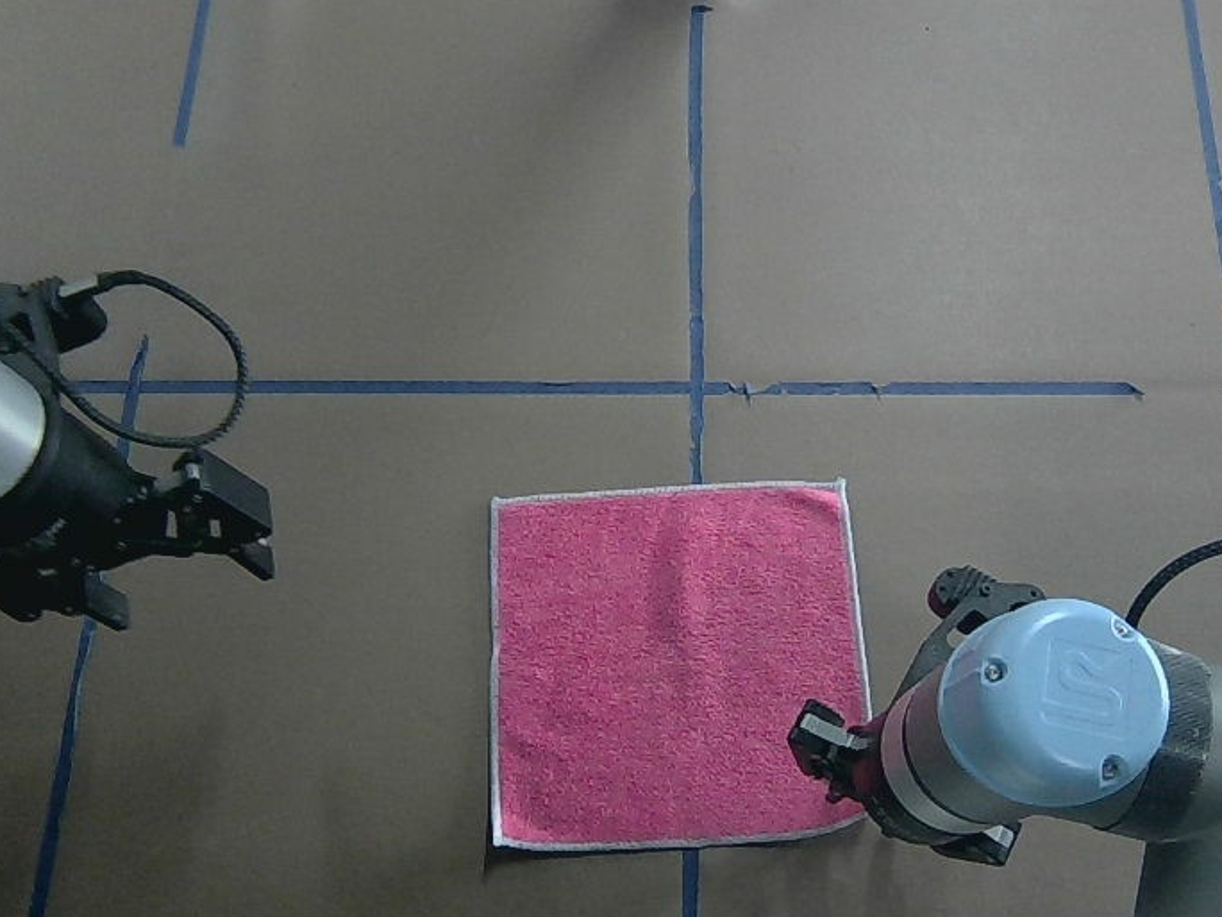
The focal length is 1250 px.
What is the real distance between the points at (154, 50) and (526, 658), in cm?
59.7
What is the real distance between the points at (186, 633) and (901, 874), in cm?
49.2
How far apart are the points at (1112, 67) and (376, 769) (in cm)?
77.6
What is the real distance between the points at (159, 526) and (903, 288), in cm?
54.2
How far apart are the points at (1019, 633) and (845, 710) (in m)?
0.357
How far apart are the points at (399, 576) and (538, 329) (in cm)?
20.7
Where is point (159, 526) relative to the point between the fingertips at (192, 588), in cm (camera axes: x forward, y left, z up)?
-8.1, -1.8, 3.5
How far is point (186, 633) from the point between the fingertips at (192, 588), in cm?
12.3
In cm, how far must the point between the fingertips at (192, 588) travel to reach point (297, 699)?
12.5
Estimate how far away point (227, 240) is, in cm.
93.8
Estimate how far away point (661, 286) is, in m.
0.930
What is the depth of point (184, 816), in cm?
78.9
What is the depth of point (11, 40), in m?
1.000
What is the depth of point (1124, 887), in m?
0.779
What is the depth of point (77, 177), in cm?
95.6
